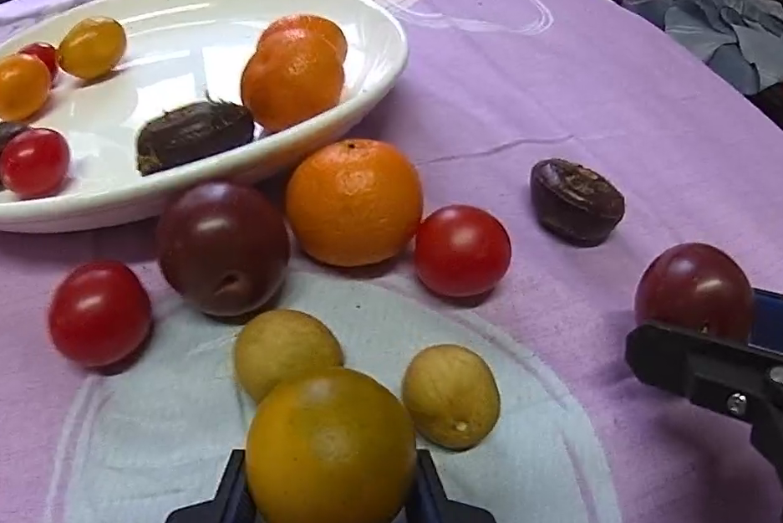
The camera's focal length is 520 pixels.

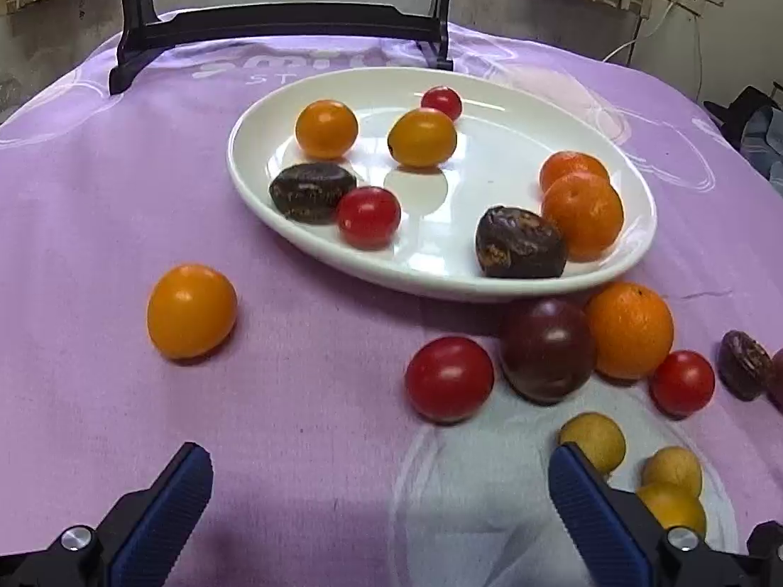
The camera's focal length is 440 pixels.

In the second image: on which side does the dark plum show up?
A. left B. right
B.

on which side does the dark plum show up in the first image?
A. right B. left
B.

